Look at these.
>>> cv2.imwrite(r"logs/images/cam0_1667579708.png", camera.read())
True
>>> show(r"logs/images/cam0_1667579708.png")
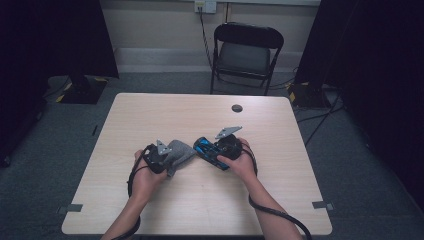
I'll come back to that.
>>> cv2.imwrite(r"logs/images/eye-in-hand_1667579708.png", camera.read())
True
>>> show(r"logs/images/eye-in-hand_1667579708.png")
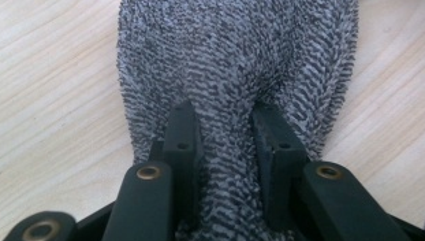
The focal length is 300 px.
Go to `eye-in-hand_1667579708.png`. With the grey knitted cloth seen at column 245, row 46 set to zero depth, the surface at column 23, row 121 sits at 5.4 centimeters.
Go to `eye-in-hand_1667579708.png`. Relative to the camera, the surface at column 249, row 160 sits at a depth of 8.5 centimeters.
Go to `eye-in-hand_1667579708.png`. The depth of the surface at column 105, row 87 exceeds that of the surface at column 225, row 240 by 7.7 centimeters.
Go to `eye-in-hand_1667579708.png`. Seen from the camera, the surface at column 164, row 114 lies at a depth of 9.7 centimeters.
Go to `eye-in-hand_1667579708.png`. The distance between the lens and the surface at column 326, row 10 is 10.1 centimeters.
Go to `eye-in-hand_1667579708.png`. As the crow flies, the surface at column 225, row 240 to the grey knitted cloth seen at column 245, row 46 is 5.7 centimeters.
